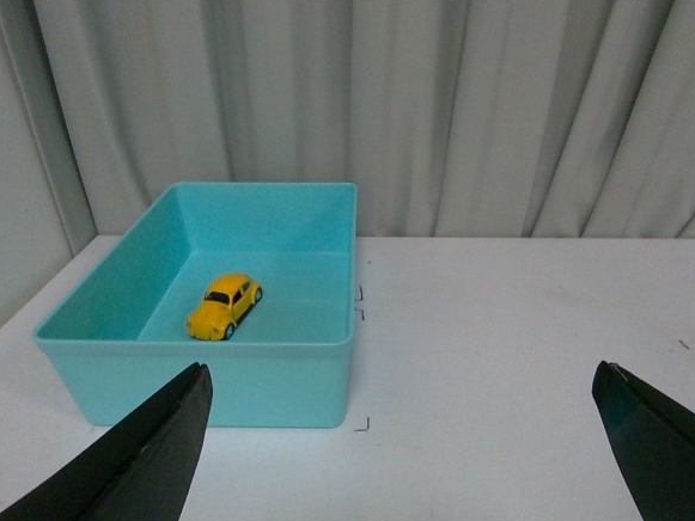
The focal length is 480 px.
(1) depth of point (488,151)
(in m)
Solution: 0.593 metres
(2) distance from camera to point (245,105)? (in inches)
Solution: 22.8 inches
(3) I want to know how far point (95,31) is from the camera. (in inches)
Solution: 20.9 inches
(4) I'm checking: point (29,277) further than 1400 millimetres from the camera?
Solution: nope
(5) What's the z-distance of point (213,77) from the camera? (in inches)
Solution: 21.6 inches
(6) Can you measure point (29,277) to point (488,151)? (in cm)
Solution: 58.2 centimetres
